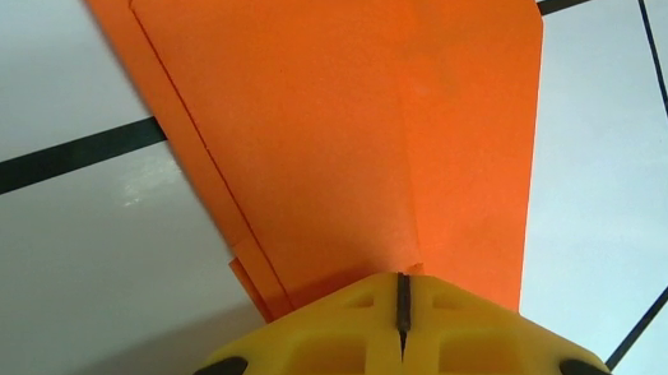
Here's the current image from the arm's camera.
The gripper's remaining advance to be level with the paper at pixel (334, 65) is 2.1 cm.
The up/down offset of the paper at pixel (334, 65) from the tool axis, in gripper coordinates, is 3.9 cm up.
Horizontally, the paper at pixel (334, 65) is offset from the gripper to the left.
